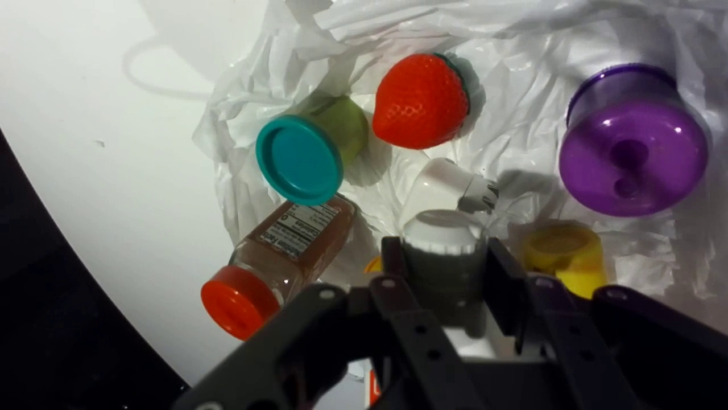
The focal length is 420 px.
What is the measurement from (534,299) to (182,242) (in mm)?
391

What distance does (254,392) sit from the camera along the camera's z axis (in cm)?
8.4

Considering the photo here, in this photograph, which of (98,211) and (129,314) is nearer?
(98,211)

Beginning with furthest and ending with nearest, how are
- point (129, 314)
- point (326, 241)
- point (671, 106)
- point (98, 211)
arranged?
point (129, 314) > point (98, 211) > point (326, 241) > point (671, 106)

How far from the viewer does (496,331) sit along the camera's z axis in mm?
157

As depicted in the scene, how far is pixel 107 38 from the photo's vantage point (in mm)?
316

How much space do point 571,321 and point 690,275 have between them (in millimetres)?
154

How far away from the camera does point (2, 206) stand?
42.83 inches

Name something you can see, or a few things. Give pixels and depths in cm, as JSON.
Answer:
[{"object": "white bottle", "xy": [446, 268], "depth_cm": 14.9}, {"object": "yellow tub", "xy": [561, 250], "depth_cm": 20.9}]

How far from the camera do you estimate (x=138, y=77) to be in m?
0.324

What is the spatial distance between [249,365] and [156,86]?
0.296 m

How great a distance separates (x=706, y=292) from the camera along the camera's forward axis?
7.95 inches

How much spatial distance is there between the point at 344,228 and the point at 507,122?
0.124 meters

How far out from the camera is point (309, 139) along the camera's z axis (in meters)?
0.212

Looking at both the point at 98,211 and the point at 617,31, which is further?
the point at 98,211

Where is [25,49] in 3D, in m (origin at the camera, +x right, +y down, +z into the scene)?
(-0.302, -0.140, 0.370)

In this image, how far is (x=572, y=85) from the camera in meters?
0.193

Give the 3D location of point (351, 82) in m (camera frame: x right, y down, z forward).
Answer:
(-0.008, -0.070, 0.233)
